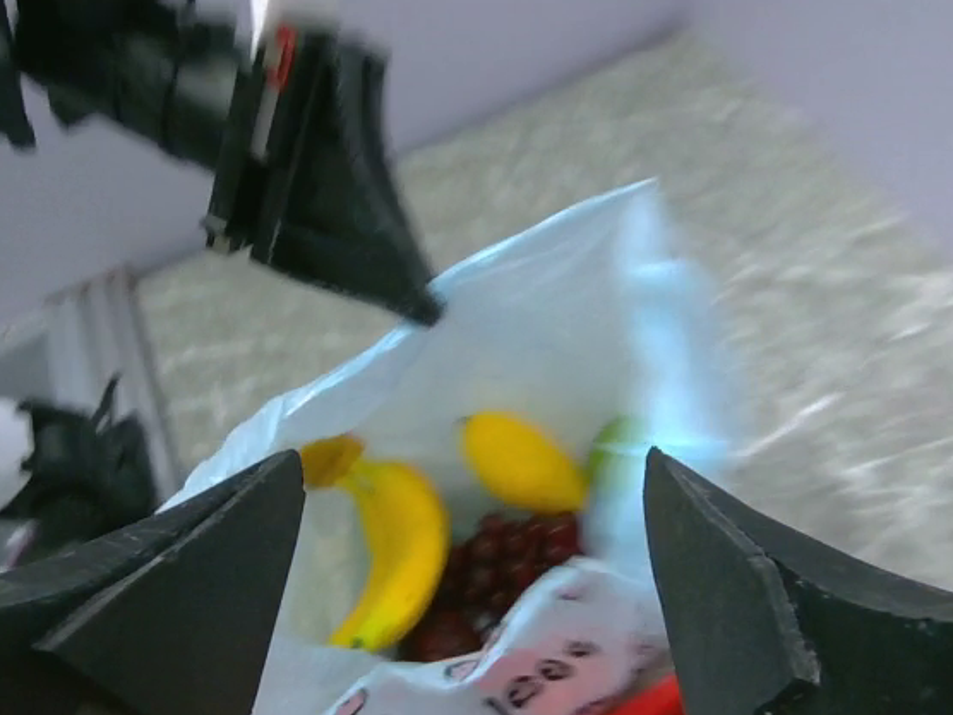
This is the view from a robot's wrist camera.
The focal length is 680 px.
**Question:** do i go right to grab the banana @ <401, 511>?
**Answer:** Nope

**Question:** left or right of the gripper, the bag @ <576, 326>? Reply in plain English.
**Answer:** Hmm, right.

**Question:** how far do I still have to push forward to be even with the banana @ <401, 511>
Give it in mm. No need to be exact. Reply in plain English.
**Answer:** Something like 160 millimetres.

